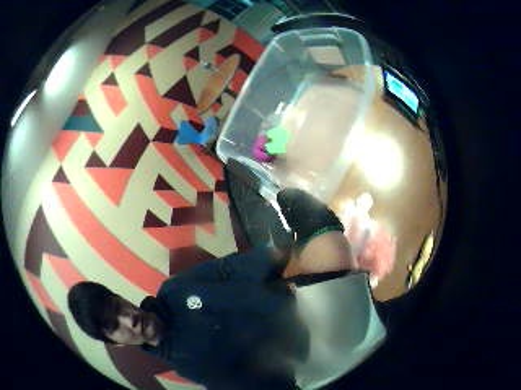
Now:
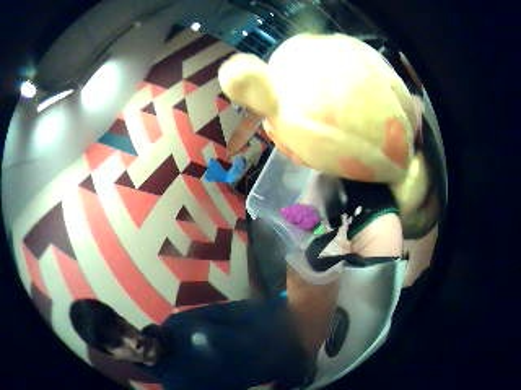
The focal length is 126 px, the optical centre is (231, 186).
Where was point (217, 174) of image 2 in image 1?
[190, 137]
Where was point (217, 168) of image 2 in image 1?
[189, 130]
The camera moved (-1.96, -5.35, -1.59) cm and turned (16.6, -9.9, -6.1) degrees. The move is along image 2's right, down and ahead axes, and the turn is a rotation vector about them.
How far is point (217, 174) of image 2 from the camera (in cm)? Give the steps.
Same point in image 1: (190, 137)
Lens distortion: small
With the camera's turn undone = (190, 137) rotated by (-16.6, 9.9, 6.1) degrees = (218, 174)
Shift in x = 218 - 217 = 1 px, too small to triangulate
Depth ~ 228.1 cm
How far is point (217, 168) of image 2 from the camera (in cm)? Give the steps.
Same point in image 1: (189, 130)
Lens distortion: small
With the camera's turn undone = (189, 130) rotated by (-16.6, 9.9, 6.1) degrees = (218, 168)
Shift in x = 218 - 217 = 1 px, too small to triangulate
Depth ~ 237.5 cm
